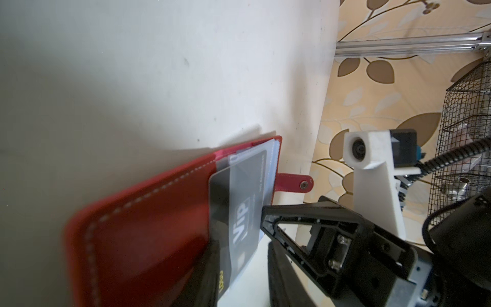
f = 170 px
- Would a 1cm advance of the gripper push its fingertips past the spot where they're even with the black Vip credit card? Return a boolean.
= False
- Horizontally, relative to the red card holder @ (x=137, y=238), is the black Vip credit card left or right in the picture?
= right
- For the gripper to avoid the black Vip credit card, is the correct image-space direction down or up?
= down
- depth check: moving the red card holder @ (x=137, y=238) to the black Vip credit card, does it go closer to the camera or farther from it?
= farther
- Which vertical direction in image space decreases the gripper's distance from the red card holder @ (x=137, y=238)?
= up
